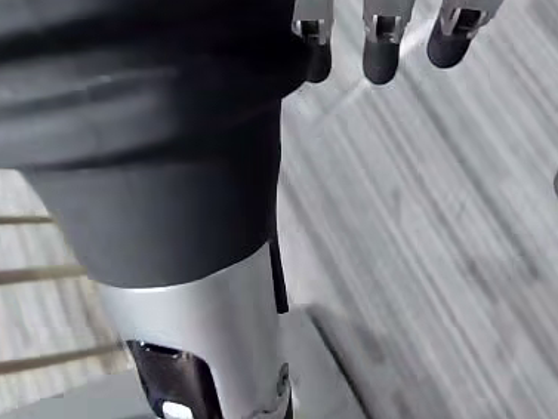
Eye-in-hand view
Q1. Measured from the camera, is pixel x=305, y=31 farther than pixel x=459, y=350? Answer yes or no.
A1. No

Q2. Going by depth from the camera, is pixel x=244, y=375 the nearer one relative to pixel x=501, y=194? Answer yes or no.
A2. Yes

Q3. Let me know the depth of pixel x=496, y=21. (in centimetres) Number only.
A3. 58.1

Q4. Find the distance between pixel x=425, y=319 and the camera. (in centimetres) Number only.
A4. 68.0

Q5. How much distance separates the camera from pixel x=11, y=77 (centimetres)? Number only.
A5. 5.2

